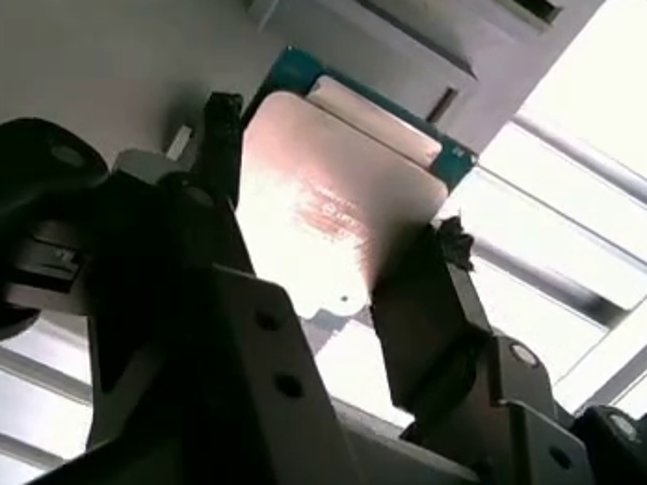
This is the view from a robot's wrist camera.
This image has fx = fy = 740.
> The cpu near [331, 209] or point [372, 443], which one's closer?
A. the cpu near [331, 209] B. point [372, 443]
B. point [372, 443]
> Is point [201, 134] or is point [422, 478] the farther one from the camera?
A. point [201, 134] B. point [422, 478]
A. point [201, 134]
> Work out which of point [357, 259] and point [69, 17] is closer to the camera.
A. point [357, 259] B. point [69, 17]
A. point [357, 259]
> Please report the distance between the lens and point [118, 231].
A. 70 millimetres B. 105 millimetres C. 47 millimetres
B. 105 millimetres
